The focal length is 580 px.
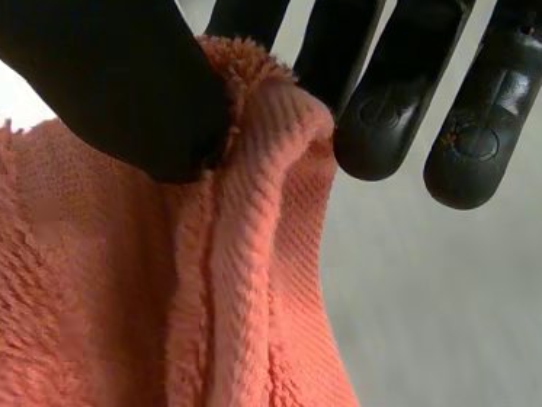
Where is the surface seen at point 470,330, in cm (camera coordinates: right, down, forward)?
(20.6, 13.2, 58.8)

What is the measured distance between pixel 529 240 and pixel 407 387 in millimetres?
200

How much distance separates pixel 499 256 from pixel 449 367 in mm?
127

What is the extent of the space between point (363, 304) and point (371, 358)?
2.32 inches

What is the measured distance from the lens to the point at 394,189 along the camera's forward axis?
67.5 cm

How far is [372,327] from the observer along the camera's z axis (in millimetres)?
629

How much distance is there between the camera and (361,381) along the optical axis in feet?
2.02

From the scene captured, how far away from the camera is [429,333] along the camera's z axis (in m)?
0.60

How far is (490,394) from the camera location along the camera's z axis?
1.840 feet

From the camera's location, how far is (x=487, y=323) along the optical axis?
1.917 ft

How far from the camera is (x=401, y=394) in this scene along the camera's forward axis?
59.3 centimetres

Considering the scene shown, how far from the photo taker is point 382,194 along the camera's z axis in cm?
67.9

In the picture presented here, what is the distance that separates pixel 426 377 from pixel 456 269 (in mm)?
118

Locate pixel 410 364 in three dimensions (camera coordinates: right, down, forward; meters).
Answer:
(0.147, 0.168, 0.600)
